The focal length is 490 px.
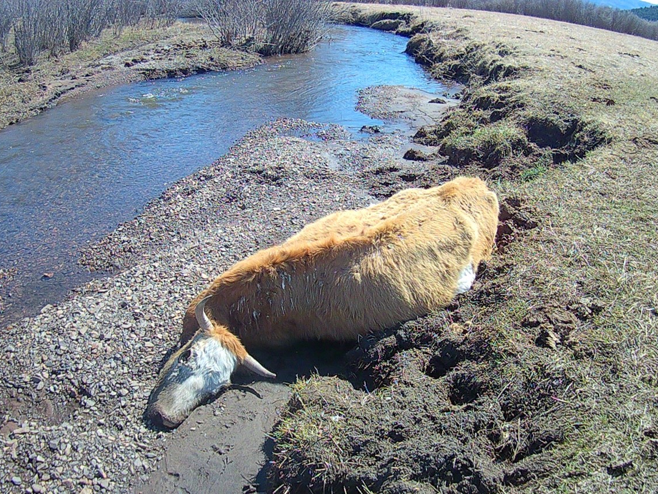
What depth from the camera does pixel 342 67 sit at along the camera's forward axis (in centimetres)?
2242

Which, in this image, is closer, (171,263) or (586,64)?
(171,263)

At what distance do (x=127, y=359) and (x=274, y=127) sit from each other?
9.67m

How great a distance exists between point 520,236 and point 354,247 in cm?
240

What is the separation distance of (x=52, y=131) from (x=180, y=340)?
37.2ft

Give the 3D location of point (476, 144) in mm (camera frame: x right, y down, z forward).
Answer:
(3070, -2131, 10173)

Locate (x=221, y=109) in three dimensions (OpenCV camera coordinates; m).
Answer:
(-3.51, -4.51, 16.17)

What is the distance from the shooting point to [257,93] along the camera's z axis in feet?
59.7

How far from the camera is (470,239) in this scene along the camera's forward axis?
228 inches

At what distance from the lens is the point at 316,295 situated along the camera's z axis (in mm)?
5221

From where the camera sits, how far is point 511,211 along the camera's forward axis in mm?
6871

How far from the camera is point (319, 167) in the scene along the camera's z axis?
425 inches

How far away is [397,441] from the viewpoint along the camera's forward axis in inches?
151

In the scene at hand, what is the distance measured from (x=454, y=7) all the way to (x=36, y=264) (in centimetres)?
4207

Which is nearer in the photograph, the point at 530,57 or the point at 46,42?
the point at 530,57

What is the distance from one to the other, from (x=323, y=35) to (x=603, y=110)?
829 inches

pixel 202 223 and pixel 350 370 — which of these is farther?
pixel 202 223

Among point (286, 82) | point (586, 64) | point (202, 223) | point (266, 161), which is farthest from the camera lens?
point (286, 82)

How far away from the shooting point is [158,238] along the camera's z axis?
853cm

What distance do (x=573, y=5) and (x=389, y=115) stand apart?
26.3 m

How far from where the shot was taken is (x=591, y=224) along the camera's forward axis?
6.15 meters

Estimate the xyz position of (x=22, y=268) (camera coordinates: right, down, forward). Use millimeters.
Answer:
(-4969, 347, 8020)

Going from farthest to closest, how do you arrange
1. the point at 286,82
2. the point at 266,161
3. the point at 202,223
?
the point at 286,82 → the point at 266,161 → the point at 202,223
